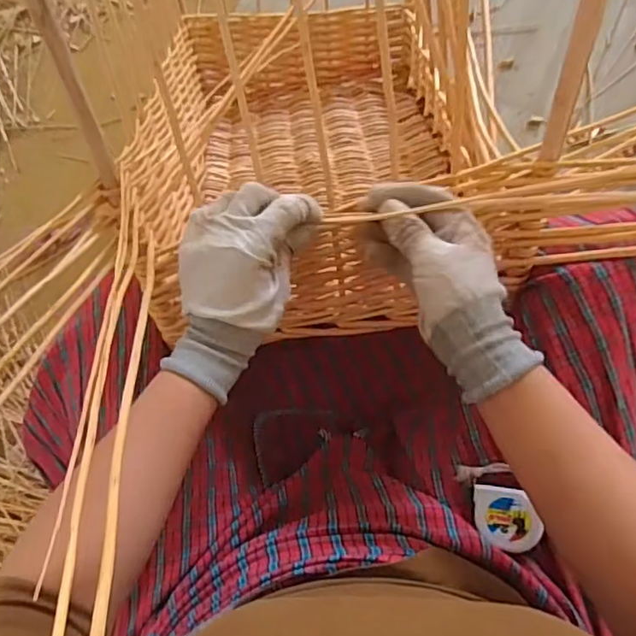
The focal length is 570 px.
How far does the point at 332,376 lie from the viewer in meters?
0.723

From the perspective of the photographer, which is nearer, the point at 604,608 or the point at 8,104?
the point at 604,608

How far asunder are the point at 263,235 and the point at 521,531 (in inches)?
12.31

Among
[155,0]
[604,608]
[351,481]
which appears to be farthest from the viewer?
[155,0]

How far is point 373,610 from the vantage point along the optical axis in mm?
274

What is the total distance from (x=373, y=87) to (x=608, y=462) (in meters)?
0.710

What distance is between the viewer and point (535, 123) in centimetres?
95.1

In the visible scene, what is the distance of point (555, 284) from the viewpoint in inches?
19.79

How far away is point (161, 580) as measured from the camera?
47.7cm

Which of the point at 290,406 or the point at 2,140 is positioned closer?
the point at 290,406

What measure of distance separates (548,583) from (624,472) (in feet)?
0.477

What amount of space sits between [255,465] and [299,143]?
0.478 meters

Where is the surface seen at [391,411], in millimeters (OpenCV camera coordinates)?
(77, 103, 629)

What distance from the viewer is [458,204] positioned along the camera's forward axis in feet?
1.447

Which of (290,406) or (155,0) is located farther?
(155,0)

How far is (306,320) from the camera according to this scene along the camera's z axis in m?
0.568

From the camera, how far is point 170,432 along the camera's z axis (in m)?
0.402

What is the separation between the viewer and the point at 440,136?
29.39 inches

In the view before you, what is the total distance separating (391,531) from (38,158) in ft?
2.916

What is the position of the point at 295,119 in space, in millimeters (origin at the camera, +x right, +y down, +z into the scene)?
(-39, -300, 892)

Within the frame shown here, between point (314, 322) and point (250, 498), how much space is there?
18.2cm

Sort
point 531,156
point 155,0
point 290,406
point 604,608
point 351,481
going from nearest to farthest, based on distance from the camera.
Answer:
point 604,608 < point 531,156 < point 351,481 < point 290,406 < point 155,0

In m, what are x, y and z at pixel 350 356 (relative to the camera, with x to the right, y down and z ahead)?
(0.039, 0.051, 0.744)
